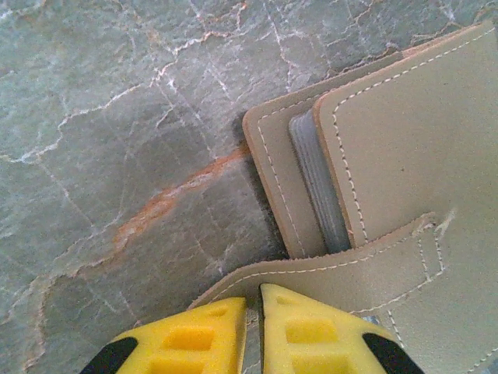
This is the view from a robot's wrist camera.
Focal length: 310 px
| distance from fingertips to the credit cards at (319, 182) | 4.2cm |
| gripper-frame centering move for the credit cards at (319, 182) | 1.9cm right; 3.7cm up |
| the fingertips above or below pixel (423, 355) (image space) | above |
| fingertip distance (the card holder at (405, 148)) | 6.2cm |
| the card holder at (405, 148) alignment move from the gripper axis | 4.1cm right; 4.7cm up |
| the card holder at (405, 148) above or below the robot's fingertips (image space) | above |
